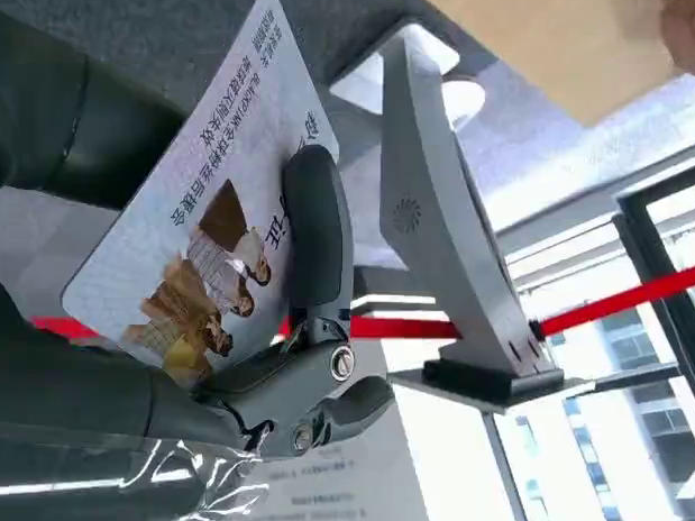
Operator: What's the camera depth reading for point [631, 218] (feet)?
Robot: 10.9 ft
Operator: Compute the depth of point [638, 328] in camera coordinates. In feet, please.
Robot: 11.1 ft
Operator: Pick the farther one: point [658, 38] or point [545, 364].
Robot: point [545, 364]
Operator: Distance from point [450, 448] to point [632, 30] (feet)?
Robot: 10.7 ft
